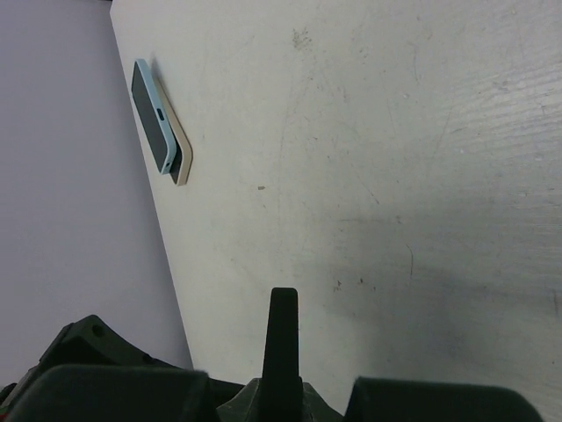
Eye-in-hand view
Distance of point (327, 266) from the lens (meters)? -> 0.265
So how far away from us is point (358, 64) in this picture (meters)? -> 0.179
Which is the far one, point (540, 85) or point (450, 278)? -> point (450, 278)
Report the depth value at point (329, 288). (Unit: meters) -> 0.272
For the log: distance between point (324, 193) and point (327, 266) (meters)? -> 0.061
